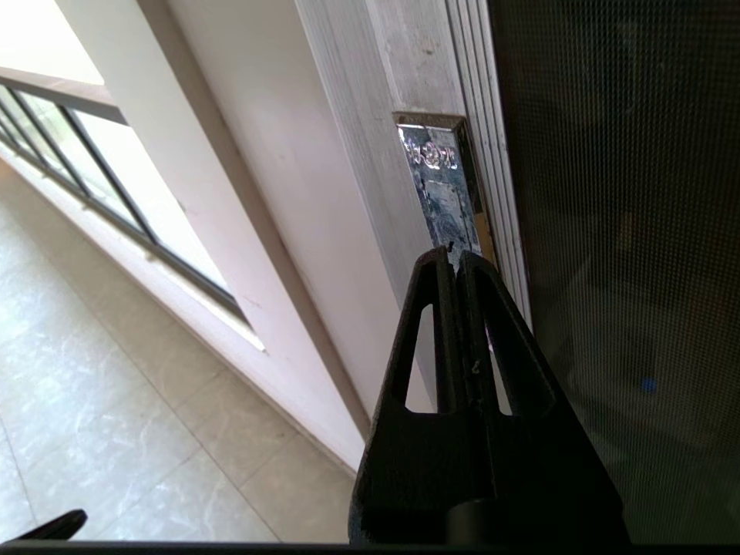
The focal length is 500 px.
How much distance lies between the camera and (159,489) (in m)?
1.92

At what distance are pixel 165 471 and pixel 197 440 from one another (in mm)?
152

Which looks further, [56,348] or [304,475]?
[56,348]

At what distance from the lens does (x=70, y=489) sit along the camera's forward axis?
2.06 meters

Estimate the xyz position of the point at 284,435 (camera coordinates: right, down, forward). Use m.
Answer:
(-0.309, 0.587, 1.879)

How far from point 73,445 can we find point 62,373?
0.53 metres

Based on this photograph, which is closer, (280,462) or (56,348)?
(280,462)

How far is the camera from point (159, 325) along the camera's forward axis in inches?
104.32

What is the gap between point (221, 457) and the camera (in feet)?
6.30

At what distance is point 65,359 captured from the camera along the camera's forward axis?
2690 mm

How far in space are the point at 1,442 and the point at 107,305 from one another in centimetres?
81.9

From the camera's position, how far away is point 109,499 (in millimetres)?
1965

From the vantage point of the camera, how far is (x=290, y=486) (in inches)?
67.32

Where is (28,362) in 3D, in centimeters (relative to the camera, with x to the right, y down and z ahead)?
(-178.3, 44.7, 276.5)

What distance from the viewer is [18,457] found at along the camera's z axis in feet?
7.51

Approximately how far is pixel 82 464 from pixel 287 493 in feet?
3.31
